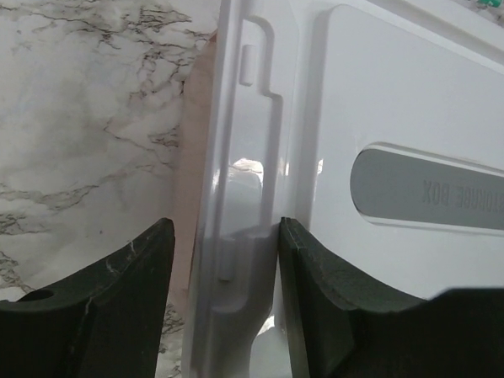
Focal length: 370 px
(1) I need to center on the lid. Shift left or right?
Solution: Right.
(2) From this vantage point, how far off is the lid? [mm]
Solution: Approx. 171mm.
